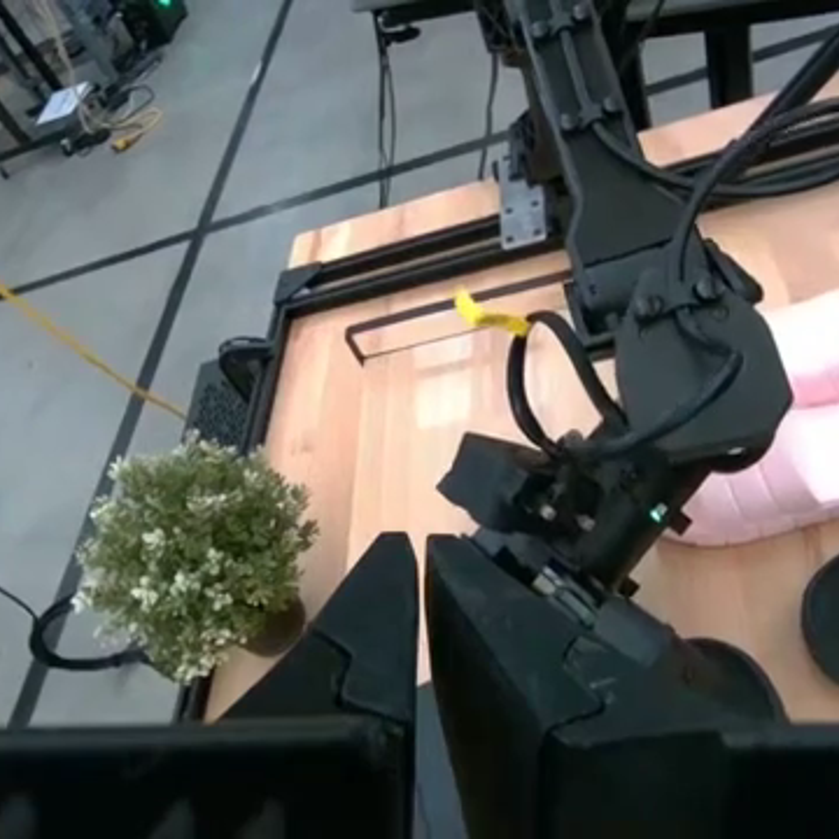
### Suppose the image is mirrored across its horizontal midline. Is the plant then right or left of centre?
left

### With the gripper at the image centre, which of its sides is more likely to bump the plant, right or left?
left

